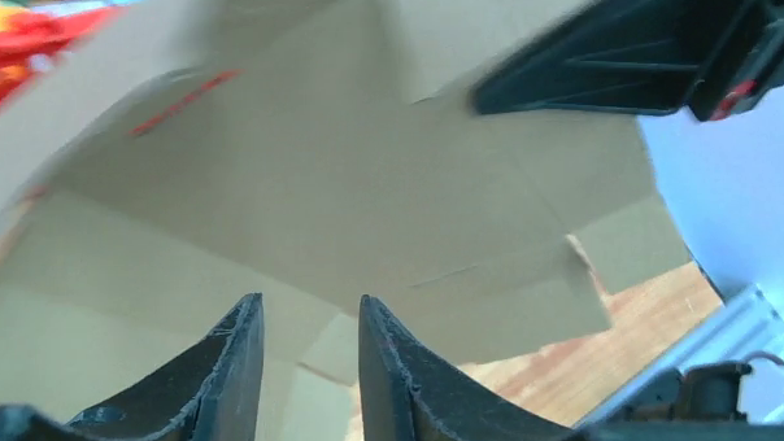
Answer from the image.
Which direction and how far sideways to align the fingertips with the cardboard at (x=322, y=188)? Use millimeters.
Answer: 5 mm right
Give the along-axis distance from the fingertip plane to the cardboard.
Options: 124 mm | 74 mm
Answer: 124 mm
